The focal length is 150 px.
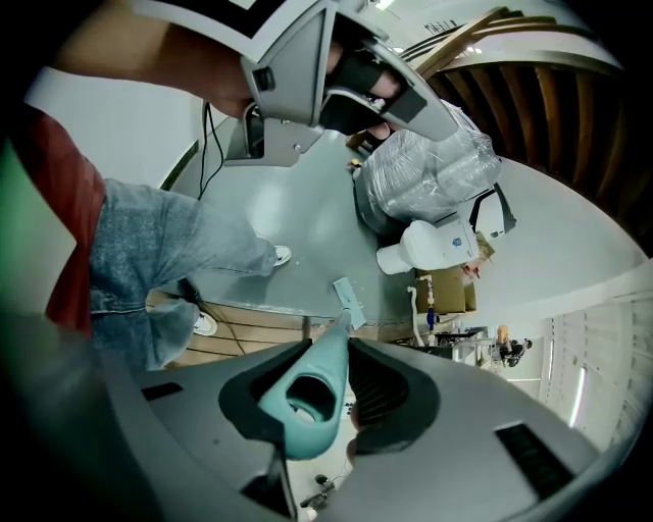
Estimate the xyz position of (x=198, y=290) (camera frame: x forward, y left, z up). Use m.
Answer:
(0.735, 0.749, -0.165)

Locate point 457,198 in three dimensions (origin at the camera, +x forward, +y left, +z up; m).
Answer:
(1.037, -1.113, 0.544)

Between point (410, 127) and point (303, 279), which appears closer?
point (410, 127)

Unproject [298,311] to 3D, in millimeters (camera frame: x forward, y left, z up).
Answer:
(1002, 196, -336)

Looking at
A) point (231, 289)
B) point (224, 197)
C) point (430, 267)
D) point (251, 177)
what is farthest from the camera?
point (430, 267)

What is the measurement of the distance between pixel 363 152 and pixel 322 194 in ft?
4.647

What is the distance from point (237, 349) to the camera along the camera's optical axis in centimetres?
82.3

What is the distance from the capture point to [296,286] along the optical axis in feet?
3.408

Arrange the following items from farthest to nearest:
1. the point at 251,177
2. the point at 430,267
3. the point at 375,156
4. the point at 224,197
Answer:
the point at 375,156 > the point at 430,267 > the point at 251,177 > the point at 224,197

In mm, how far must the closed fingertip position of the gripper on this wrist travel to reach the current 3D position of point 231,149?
178

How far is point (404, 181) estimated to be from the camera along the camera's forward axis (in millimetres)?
1102

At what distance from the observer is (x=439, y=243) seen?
125.3 cm

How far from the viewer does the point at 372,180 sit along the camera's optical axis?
1.356 meters

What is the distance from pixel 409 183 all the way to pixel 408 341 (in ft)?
5.068

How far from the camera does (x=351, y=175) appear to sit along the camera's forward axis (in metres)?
1.716

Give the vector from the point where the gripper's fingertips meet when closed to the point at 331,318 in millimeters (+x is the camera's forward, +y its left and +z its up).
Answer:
(1002, -33, -372)

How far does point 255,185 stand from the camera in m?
1.075

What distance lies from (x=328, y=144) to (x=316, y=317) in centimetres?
200.2

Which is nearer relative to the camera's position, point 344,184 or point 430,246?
point 430,246

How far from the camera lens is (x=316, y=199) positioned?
133.5 centimetres

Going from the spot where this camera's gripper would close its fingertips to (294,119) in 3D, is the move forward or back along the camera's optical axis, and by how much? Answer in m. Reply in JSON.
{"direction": "back", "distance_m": 0.027}

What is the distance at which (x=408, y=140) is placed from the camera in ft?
3.314

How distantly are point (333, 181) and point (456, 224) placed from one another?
131.5 cm

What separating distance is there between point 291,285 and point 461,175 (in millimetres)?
1493

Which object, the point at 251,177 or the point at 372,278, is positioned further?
the point at 372,278

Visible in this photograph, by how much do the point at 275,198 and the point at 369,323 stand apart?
131.0 cm

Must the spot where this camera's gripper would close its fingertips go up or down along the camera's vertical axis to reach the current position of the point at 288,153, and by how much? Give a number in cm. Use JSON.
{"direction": "up", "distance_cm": 14.7}
